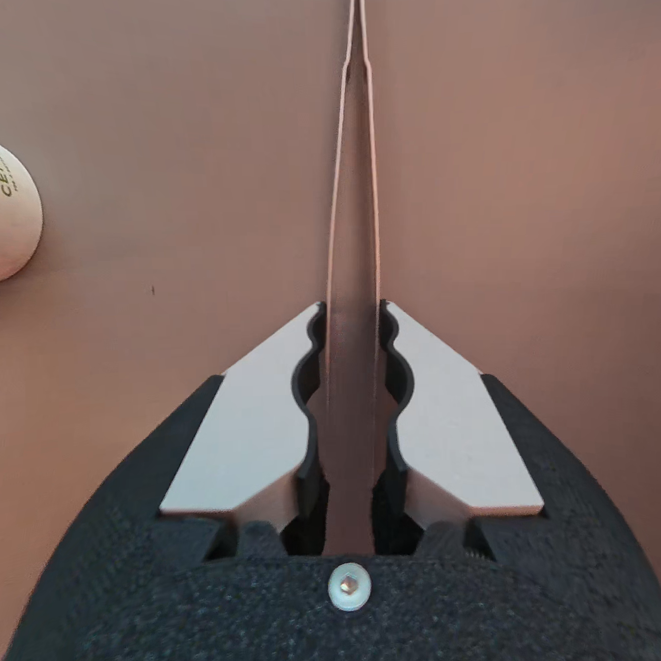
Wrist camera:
In the comparison between the spot at (357, 316) and the spot at (401, 405), the closer to the camera is the spot at (401, 405).
In the comparison between the spot at (205, 516) and the spot at (236, 343), the closer to the camera is the spot at (205, 516).
In the comparison between the spot at (192, 470) and the spot at (310, 549), the closer to the camera is the spot at (192, 470).
Measured point to point, the spot at (401, 405) and the spot at (192, 470) are 5.8 centimeters apart.
From the lens, the spot at (29, 366) is about 17.3 centimeters away.
